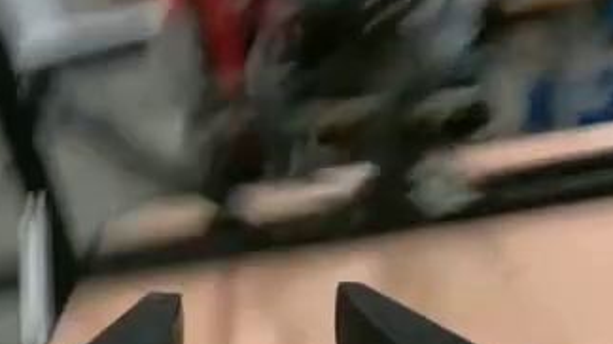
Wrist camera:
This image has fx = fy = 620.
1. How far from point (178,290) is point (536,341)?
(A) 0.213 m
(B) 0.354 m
(B) 0.354 m
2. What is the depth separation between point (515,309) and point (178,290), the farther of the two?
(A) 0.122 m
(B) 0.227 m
(A) 0.122 m
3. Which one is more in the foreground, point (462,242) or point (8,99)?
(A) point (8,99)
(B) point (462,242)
(A) point (8,99)
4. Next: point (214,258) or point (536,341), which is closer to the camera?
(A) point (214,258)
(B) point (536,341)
(B) point (536,341)
